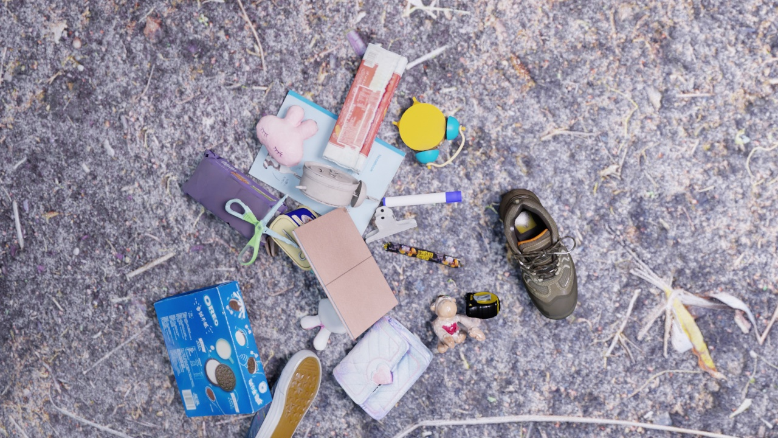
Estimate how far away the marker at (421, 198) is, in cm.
101.6
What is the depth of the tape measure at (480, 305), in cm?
98.6
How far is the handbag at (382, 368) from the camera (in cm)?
102.4
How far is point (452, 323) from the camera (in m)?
0.963
